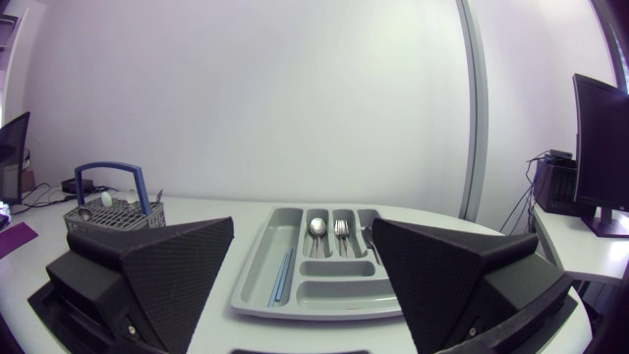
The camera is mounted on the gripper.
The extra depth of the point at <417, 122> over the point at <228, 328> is 54 centimeters.
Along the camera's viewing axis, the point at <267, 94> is 75 centimeters out.
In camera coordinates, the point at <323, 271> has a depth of 36 centimeters.
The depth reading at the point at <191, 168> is 80 centimeters.
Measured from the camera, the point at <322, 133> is 78 centimeters away.
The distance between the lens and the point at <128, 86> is 73 centimeters.
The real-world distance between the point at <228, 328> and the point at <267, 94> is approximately 70 centimeters.
